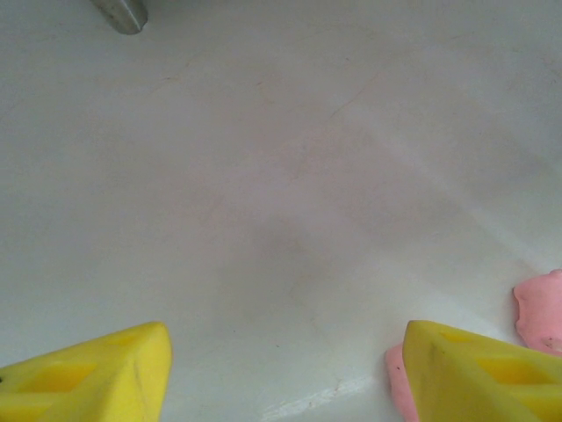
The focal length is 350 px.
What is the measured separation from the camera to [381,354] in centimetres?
18.5

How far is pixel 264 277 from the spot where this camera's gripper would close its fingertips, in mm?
95

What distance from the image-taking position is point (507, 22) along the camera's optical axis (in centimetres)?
20.0

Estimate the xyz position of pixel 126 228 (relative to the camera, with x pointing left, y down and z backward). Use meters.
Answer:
(0.085, 0.010, -0.189)

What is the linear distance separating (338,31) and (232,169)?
0.101 m

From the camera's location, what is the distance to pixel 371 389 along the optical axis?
0.183 m

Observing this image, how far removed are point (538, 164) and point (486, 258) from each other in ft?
0.203

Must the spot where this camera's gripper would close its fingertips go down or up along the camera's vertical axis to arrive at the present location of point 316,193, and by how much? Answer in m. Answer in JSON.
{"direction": "up", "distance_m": 0.044}

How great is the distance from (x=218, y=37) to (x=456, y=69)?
138 mm

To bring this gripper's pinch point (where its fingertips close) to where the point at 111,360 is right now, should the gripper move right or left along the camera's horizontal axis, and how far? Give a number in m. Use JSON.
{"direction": "left", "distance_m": 0.036}

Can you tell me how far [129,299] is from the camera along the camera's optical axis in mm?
186

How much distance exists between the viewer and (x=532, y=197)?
7.57 inches

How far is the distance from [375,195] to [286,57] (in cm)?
9.3

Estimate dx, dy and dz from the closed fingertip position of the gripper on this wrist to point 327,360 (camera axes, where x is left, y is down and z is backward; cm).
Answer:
(-2.3, 4.6, -9.1)

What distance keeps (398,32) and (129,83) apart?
157mm

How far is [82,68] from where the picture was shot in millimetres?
195

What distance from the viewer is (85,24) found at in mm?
197

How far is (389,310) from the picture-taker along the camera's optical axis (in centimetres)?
18.7

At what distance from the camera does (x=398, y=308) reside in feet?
0.613

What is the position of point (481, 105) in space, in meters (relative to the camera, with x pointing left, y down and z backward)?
(-0.115, -0.060, -0.196)

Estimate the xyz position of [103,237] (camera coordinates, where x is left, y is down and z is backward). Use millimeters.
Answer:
(98, 15, -188)

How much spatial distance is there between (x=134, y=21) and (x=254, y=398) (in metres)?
0.216
